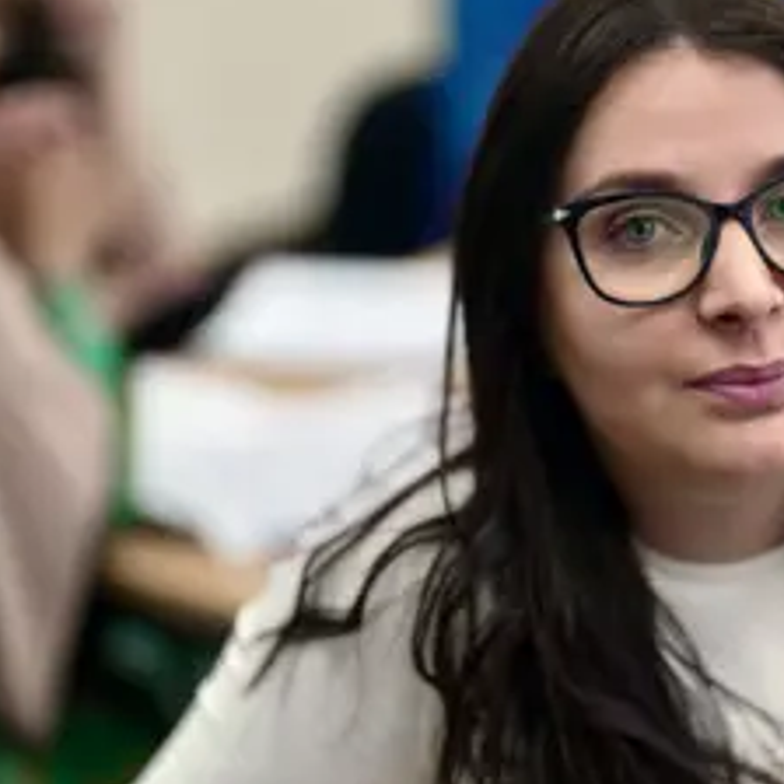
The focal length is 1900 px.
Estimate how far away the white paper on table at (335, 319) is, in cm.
196.6
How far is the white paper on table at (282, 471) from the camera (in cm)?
162.6
